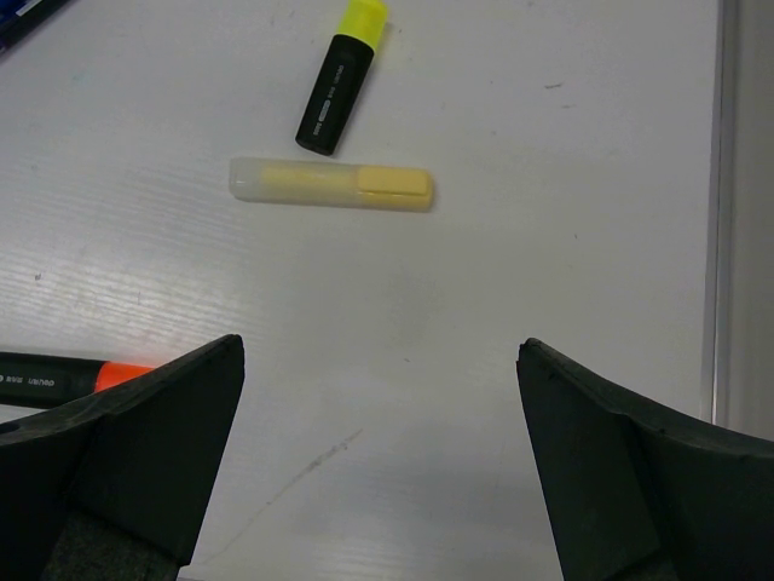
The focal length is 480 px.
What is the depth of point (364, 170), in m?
0.28
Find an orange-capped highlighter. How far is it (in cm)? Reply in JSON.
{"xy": [44, 381], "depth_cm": 23.4}
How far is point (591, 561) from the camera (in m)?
0.09
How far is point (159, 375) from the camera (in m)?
0.11
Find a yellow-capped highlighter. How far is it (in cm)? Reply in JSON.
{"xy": [256, 180], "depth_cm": 27.4}
